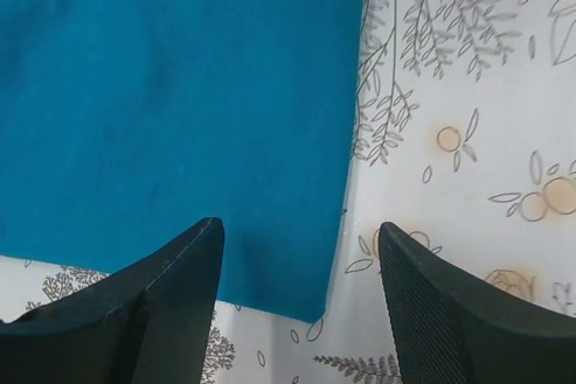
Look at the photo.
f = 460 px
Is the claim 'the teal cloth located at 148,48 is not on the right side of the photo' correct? yes
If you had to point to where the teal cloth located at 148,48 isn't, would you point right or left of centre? right
